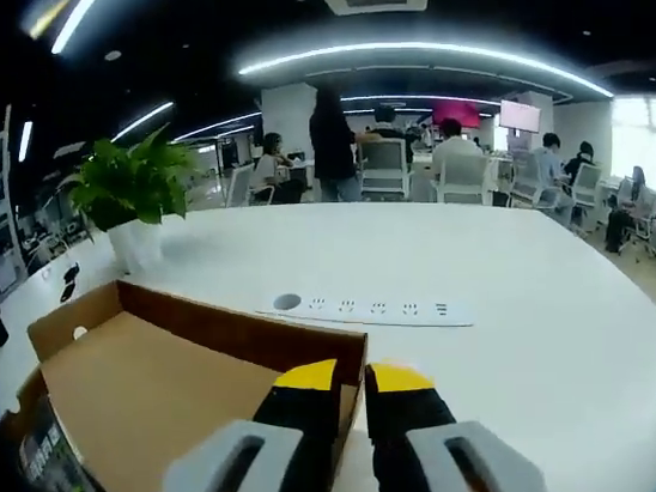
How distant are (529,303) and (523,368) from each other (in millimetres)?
132

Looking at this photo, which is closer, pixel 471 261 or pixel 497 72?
pixel 471 261

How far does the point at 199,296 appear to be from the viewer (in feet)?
1.28

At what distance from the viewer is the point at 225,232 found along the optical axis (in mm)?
709

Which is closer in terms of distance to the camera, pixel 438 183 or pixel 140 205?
pixel 140 205

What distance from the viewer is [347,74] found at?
4005 millimetres

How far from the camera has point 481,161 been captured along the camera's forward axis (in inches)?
71.33

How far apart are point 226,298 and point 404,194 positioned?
7.058ft

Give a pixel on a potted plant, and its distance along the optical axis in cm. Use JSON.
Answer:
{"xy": [132, 193], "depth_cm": 42.4}

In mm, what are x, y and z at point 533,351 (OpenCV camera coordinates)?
(232, 120, 197)

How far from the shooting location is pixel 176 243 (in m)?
0.67

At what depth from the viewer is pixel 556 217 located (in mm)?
2193

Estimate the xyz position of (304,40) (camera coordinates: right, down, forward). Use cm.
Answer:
(-36.3, -272.3, 250.2)

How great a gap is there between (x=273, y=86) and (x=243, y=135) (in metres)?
1.14

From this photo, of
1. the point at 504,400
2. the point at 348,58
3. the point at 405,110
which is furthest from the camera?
the point at 405,110

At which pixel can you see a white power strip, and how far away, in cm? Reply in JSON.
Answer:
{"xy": [368, 309], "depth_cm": 32.5}

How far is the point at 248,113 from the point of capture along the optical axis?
14.215 feet

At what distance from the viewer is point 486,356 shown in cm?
21.5

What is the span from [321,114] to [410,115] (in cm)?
321.2
